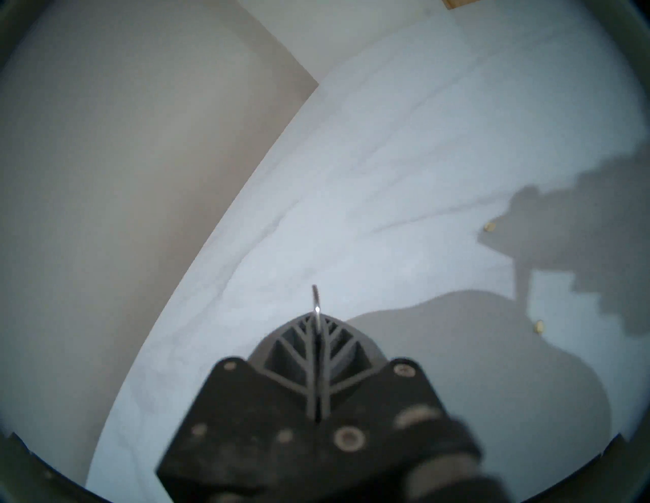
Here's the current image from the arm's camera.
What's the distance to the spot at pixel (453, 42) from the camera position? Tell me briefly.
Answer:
Depth: 33.2cm.
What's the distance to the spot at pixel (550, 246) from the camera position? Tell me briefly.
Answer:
Depth: 12.6cm.
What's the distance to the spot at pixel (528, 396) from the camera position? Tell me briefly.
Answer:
Depth: 10.0cm.
